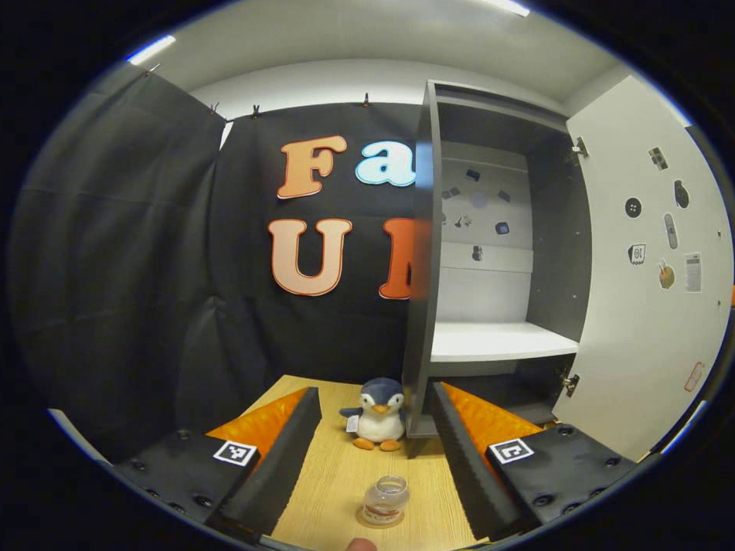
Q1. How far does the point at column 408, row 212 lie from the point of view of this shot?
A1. around 848 millimetres

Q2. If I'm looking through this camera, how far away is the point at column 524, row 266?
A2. around 625 millimetres

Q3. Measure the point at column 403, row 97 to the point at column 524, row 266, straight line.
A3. around 993 millimetres

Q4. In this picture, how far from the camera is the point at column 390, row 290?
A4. around 840 millimetres

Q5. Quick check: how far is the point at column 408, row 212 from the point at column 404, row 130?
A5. around 438 millimetres

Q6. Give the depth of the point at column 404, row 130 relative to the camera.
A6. around 868 millimetres

